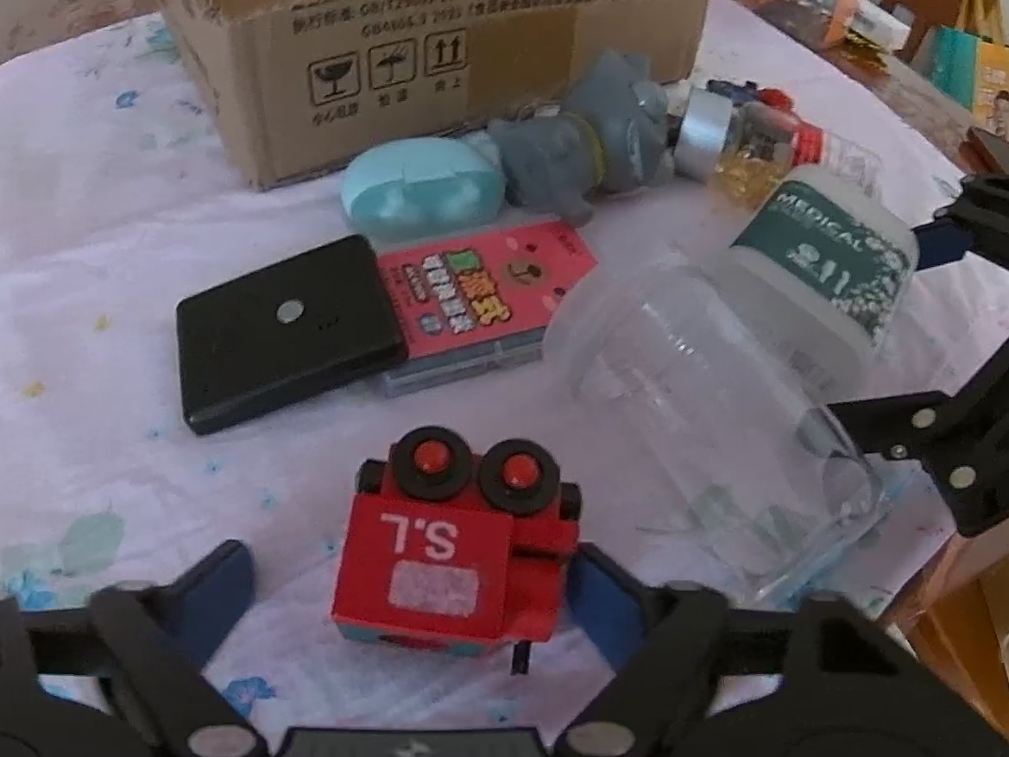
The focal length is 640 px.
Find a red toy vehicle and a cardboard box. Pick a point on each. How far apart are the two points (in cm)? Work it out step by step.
Red toy vehicle: pixel (459, 546), depth: about 13.3 cm
Cardboard box: pixel (334, 24), depth: about 19.7 cm
Difference across the image: about 16.7 cm
Depth difference = 19.7 - 13.3 = 6.4 cm
Distance = sqrt(difference across the image^2 + depth difference^2) = sqrt(16.7^2 + 6.4^2) = 17.9 cm
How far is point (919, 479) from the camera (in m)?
0.167
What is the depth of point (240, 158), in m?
0.237
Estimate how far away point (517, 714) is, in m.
0.136
